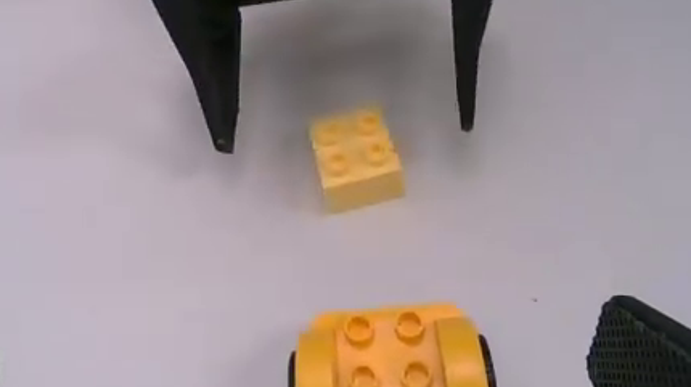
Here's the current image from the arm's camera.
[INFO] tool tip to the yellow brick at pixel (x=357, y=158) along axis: 14.7 centimeters
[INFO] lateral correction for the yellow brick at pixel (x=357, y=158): right
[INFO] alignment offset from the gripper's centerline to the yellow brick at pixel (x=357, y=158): right: 2.6 centimeters and down: 5.6 centimeters
